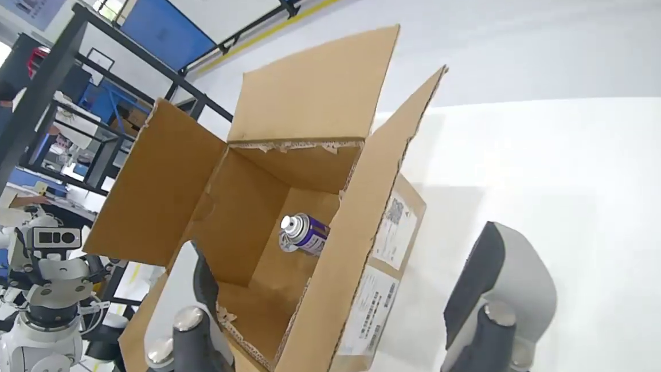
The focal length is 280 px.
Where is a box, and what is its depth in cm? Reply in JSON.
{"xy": [300, 149], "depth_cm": 35.6}
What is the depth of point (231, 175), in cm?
47.5
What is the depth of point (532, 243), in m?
0.29
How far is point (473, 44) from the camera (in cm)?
126.0
